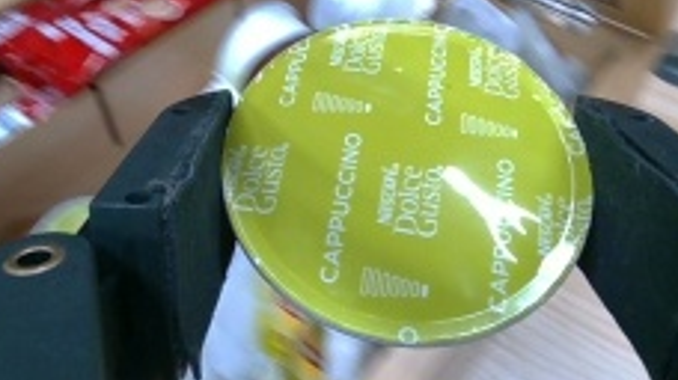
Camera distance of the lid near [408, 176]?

8.2 cm from the camera.

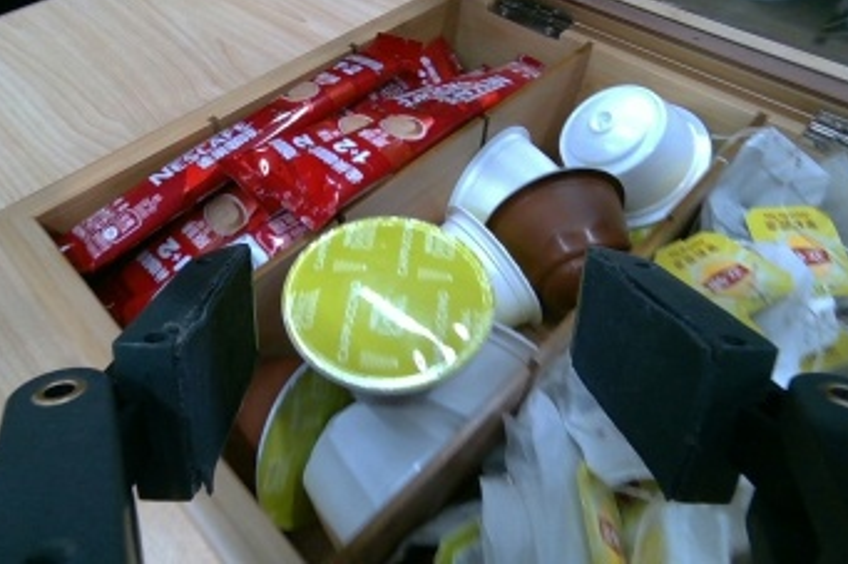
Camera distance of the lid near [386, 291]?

13.6 cm from the camera.

